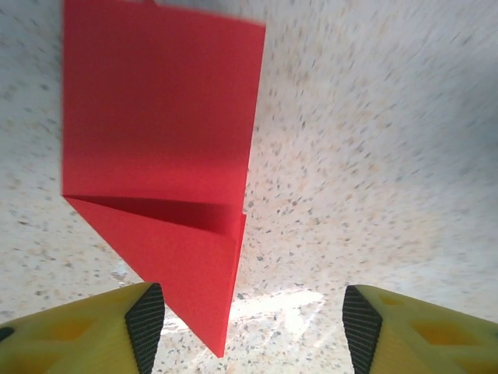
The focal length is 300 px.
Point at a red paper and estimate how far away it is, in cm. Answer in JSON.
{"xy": [161, 79], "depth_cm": 16.1}
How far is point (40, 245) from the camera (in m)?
0.154
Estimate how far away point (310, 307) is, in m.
0.205
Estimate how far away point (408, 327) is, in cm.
6.6
